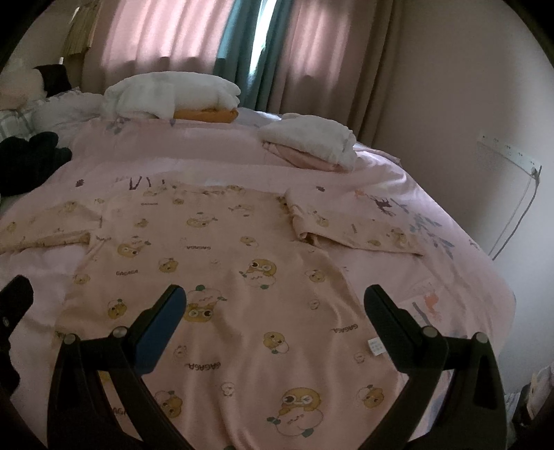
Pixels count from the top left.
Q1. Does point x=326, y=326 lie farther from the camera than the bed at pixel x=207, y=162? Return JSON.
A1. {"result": false}

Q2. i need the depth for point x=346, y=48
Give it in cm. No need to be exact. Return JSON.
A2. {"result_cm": 100}

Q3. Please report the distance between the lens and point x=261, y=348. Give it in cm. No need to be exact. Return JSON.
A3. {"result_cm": 16}

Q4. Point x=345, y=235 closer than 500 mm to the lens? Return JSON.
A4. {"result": true}

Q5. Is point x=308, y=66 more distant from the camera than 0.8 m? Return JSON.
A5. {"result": true}

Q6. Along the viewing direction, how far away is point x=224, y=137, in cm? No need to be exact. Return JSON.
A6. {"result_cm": 56}

